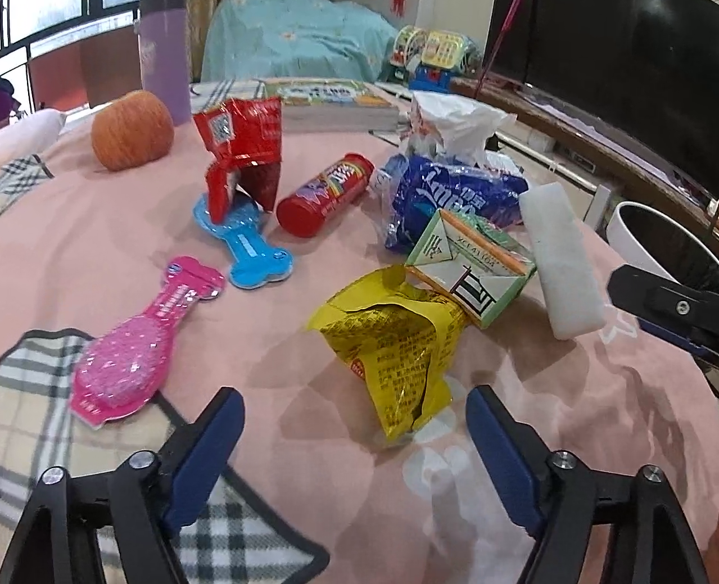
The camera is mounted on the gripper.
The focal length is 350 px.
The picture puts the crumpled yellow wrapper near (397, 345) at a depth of 126 mm.
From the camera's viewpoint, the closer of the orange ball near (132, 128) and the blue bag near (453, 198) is the blue bag.
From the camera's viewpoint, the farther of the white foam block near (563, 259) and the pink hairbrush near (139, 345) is the white foam block.
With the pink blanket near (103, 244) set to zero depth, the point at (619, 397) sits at -42 mm.
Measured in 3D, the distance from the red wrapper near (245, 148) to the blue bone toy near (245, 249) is 59 mm.
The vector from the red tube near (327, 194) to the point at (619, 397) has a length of 217 mm.
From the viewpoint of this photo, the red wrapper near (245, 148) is 178 mm away.
